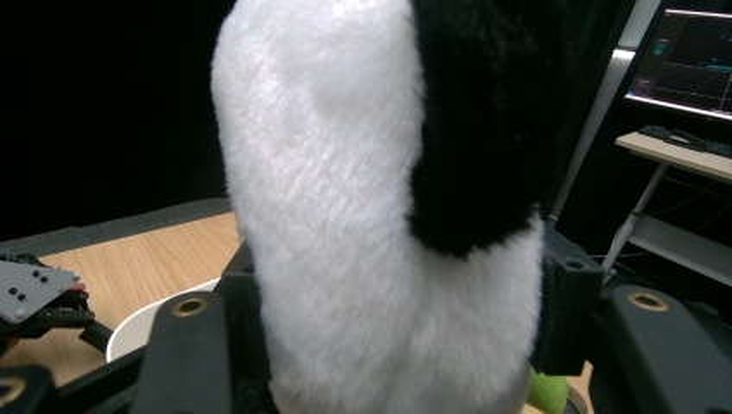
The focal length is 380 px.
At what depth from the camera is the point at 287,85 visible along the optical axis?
6.1 centimetres

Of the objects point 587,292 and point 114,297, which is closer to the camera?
point 587,292

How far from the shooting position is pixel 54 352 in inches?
14.71

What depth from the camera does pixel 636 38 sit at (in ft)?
5.569

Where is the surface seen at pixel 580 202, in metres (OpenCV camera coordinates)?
(1.135, -0.021, 1.967)

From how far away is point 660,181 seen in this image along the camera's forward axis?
1.627 m

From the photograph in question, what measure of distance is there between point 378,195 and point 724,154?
1749mm

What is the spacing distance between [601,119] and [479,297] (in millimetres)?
2176

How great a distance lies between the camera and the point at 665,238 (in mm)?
1614

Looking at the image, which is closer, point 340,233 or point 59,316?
point 340,233

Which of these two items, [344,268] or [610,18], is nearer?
[344,268]

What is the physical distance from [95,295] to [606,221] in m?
2.142

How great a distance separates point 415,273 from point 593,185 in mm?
2176

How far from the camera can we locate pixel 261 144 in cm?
6.4

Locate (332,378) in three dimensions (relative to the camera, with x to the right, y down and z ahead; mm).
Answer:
(-6, 32, 69)

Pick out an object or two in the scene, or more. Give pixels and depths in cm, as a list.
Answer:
- monitor (686,59): 142.6 cm

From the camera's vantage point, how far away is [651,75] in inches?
59.66

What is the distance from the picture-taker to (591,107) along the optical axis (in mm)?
1889
